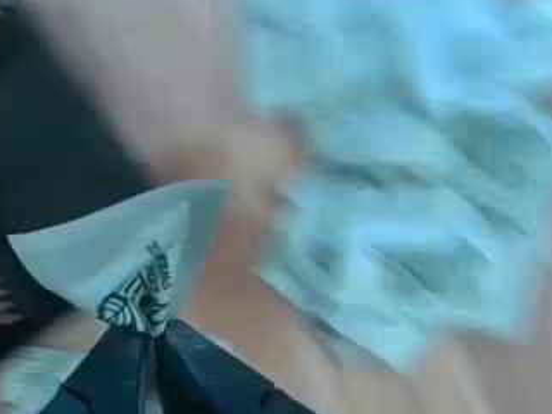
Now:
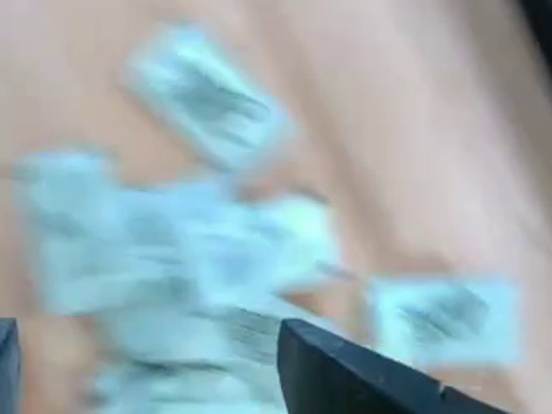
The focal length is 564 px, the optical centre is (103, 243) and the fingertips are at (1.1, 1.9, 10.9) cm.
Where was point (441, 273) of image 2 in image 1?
out of view
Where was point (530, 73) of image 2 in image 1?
out of view
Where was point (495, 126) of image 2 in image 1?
out of view
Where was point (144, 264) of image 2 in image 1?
[357, 61]
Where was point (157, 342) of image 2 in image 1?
[364, 144]
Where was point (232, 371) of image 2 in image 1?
[453, 185]
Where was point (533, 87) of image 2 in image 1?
out of view
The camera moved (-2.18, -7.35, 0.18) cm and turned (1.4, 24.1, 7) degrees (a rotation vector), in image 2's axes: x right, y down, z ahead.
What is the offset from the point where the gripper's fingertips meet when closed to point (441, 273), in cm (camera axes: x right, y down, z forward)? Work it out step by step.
Match in image 1: out of view, so can't triangulate
Depth ~ 22.8 cm
Right of the camera = (x - centre x) * depth / focal length = (441 - 103) * 22.8 / 564 = 13.7 cm
Down from the camera = (y - centre y) * depth / focal length = (273 - 243) * 22.8 / 564 = 1.2 cm
Offset = (right, down, depth) - fingertips = (13.7, 1.2, 22.8) - (1.1, 1.9, 10.9) = (12.6, -0.7, 11.9) cm
Between the fingers? no
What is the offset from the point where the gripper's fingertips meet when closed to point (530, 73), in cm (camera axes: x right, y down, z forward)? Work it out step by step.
Match in image 1: out of view, so can't triangulate
Depth ~ 22.5 cm
Right of the camera ~ 17.3 cm
Down from the camera ~ -6.9 cm
Offset = (right, down, depth) - fingertips = (17.3, -6.9, 22.5) - (1.1, 1.9, 10.9) = (16.2, -8.8, 11.6) cm
Between the fingers? no
